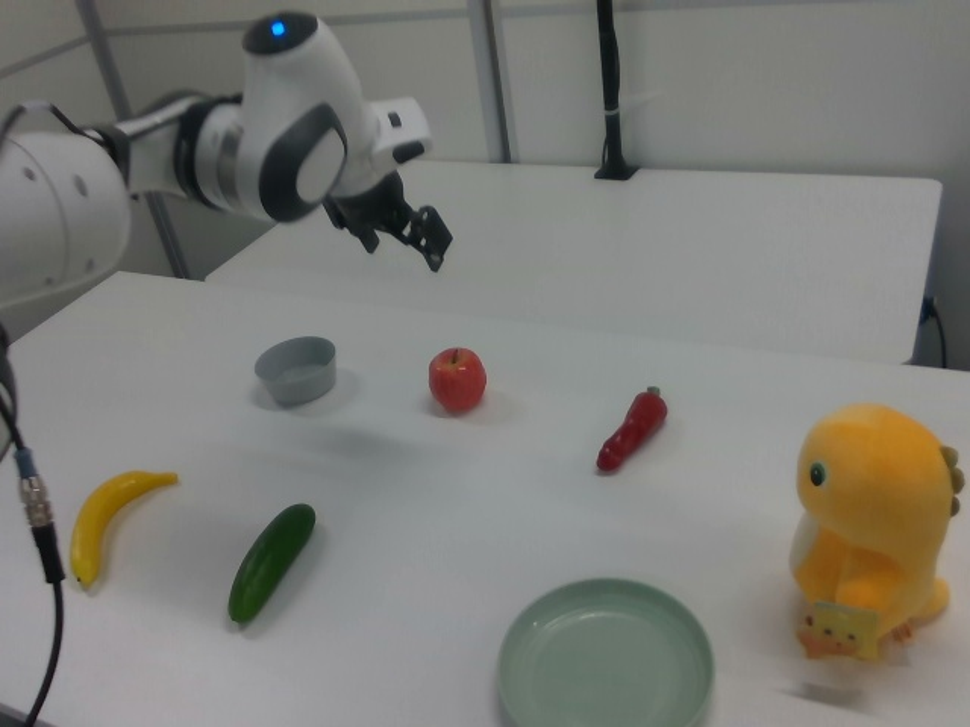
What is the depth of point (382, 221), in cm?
101.8
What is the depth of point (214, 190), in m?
0.830
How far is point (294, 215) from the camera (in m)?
0.836
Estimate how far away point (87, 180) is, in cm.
62.1
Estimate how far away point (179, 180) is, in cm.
84.5
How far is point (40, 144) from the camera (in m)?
0.613
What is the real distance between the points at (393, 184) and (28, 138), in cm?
41.7
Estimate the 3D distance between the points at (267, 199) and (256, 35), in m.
0.147
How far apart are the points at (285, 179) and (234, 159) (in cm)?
4.9
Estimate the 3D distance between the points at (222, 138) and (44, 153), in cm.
22.1
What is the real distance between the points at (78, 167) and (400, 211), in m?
0.424
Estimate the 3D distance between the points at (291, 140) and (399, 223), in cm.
22.5
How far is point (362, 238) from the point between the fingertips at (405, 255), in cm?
5.4
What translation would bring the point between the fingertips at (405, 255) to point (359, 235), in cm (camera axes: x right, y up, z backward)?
-5.3, 2.2, 1.4
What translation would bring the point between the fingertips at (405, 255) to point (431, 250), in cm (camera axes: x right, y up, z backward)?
3.5, -0.2, 6.2
